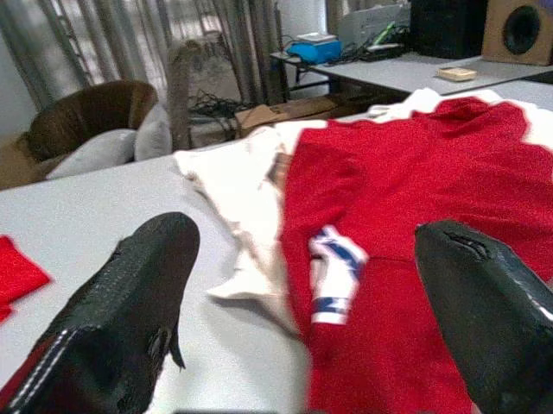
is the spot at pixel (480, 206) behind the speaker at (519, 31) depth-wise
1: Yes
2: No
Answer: 2
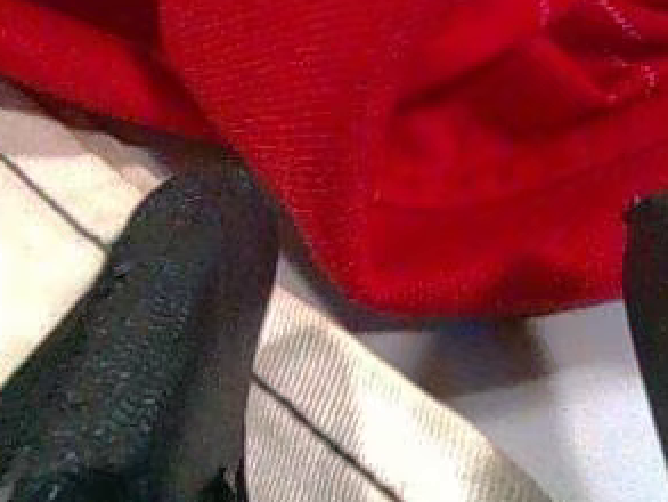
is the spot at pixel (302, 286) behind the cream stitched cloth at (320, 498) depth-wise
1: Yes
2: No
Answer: 1
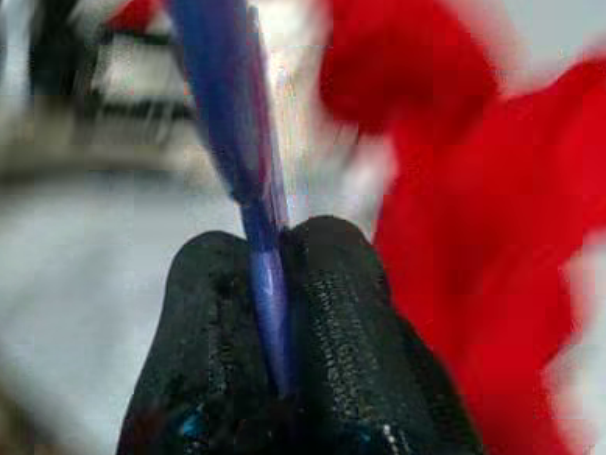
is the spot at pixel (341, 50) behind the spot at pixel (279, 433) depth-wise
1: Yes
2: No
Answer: 1
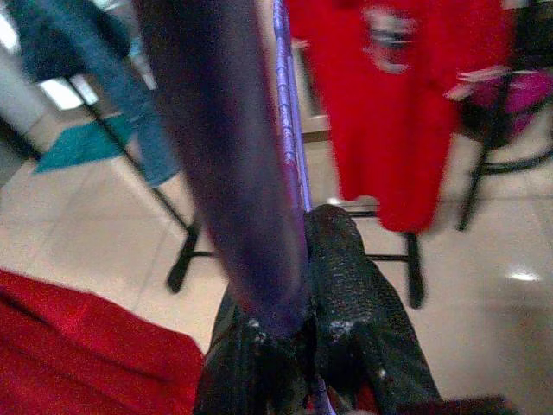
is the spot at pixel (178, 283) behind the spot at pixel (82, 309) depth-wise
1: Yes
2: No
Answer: 1
